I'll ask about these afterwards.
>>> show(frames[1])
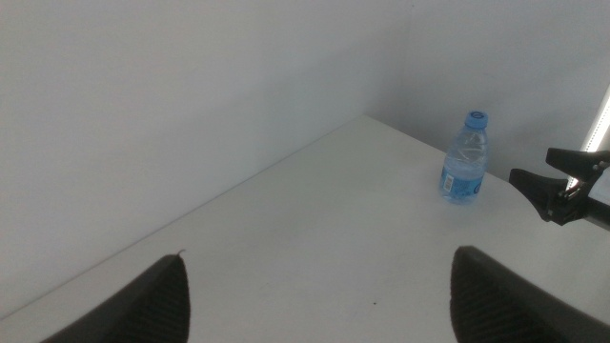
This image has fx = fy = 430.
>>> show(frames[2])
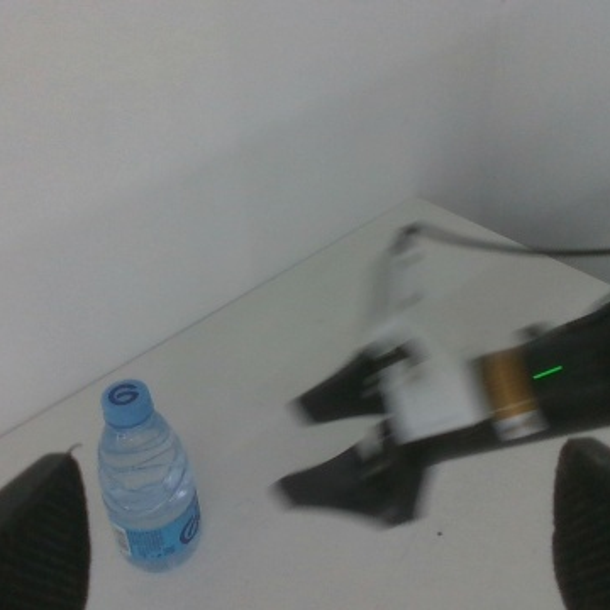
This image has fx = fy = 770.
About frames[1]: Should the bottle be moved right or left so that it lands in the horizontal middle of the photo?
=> left
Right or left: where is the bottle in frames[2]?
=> left
